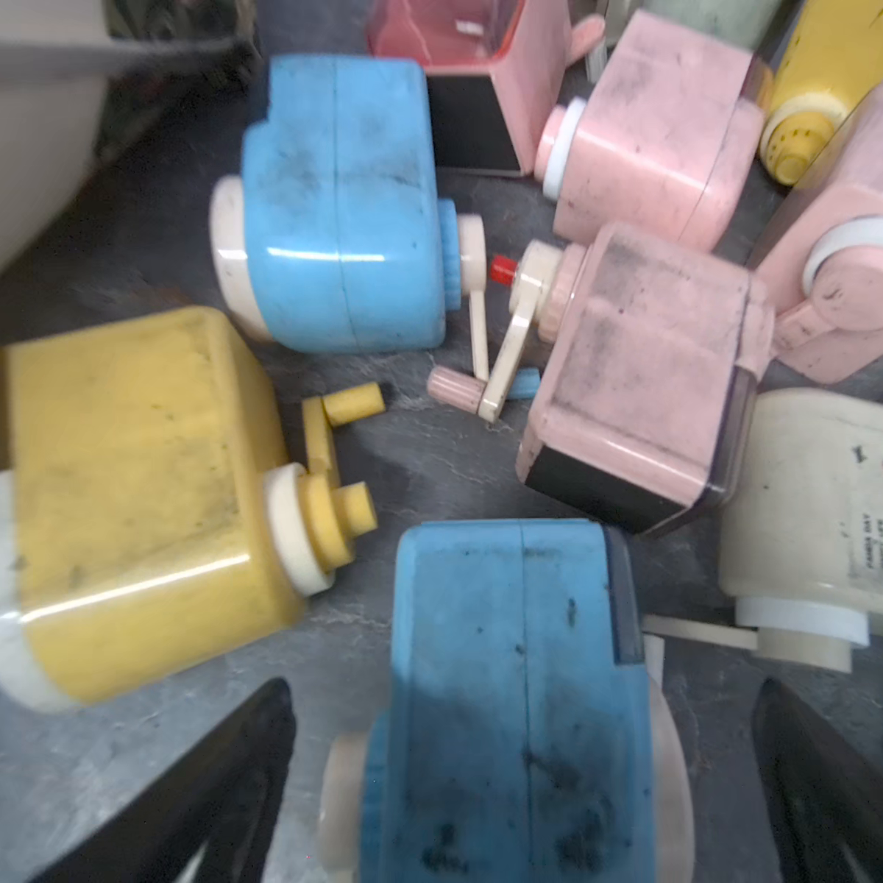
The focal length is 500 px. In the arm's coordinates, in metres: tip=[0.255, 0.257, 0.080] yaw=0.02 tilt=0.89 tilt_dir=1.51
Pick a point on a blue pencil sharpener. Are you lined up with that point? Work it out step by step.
Blue pencil sharpener: at (513, 611)
Spot straight below the gripper: (519, 713)
Gap right in the image: about -0.002 m
Gap up in the image: about 0.018 m
Image right, in the arm's axes = (cos(yaw), sin(yaw)) = (cos(0.02), sin(0.02)) = (1.000, 0.020)
Image up, in the arm's axes = (-sin(yaw), cos(yaw)) = (-0.020, 1.000)
Move = gap right * image right + gap up * image up = -0.002 * (1.000, 0.020) + 0.018 * (-0.020, 1.000) = (-0.002, 0.018) m
Goal = tip + move = (0.255, 0.257) + (-0.002, 0.018) = (0.253, 0.275) m
Length of the move = sqrt((-0.002)^2 + 0.018^2) = 0.018 m
Lined up (within 0.02 m)? 0.018 < 0.02, so yes
